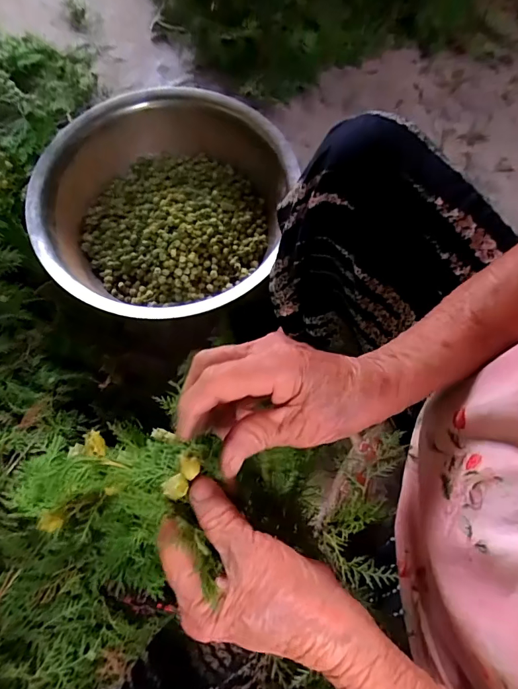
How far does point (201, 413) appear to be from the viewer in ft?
0.79

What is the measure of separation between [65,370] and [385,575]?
0.59m

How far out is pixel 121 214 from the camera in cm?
82.0

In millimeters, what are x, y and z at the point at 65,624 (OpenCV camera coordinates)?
(-267, 386, 586)

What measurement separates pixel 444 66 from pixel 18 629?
133.8cm

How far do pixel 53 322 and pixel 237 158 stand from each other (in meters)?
0.46

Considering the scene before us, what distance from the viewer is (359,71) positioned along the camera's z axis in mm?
998

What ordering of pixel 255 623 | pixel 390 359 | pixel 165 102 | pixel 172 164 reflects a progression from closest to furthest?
pixel 255 623
pixel 390 359
pixel 165 102
pixel 172 164

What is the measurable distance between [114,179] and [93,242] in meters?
0.15

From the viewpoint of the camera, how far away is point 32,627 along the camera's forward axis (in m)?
0.57

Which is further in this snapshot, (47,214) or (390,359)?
(47,214)

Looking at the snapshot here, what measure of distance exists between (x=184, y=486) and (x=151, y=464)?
0.03 metres

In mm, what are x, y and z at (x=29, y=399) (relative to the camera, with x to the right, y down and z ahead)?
(-351, 85, 654)

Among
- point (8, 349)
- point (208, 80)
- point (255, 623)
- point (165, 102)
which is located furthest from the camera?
point (208, 80)

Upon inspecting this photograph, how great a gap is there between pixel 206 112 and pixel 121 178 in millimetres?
213

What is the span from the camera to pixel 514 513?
0.23m

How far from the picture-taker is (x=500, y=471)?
0.25 meters

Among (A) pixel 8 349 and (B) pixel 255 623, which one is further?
(A) pixel 8 349

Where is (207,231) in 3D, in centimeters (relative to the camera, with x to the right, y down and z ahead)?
(-9.5, -20.6, 78.8)

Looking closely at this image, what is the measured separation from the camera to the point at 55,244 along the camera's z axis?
71.7 cm

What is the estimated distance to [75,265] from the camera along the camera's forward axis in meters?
0.75

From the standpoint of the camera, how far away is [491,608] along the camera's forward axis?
22.7 centimetres

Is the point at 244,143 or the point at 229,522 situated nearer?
the point at 229,522
